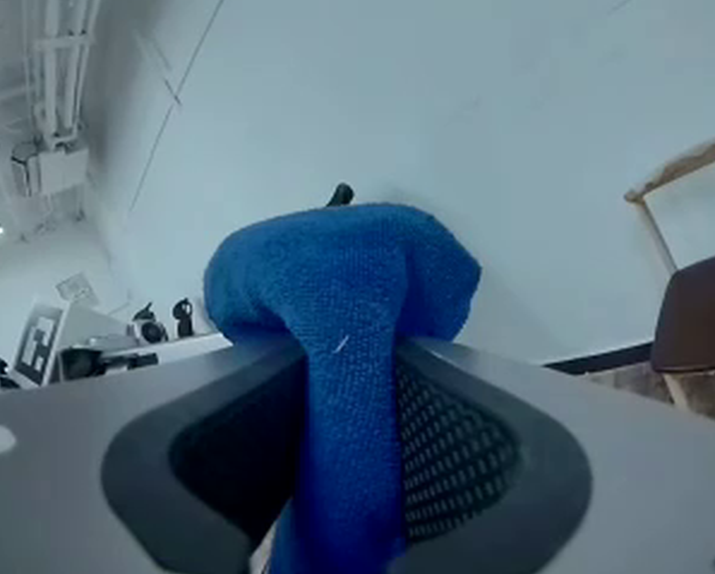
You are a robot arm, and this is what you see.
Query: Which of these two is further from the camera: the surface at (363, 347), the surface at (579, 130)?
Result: the surface at (579, 130)
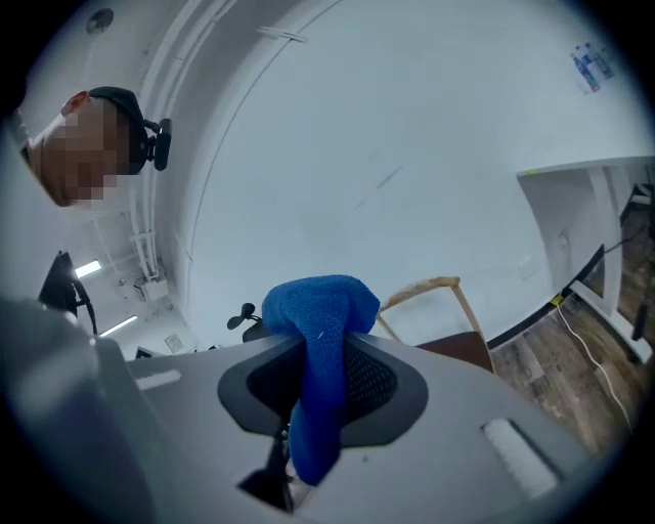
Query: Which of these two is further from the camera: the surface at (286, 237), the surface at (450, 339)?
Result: the surface at (286, 237)
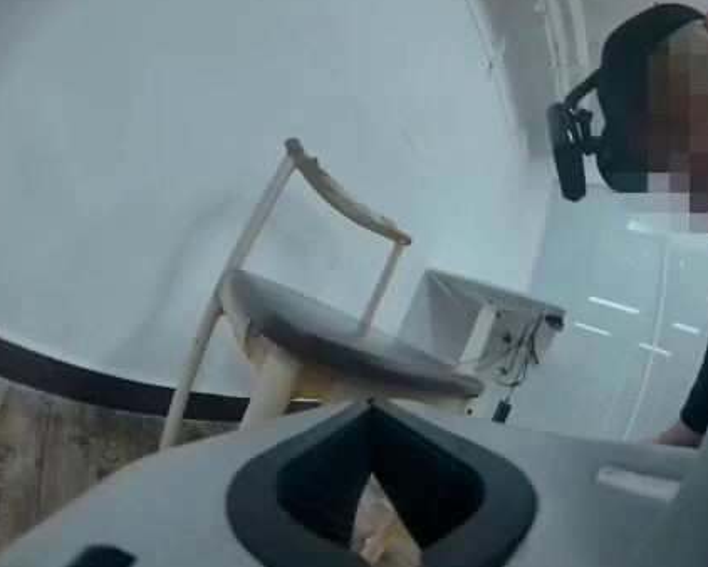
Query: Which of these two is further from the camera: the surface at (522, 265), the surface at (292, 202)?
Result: the surface at (522, 265)
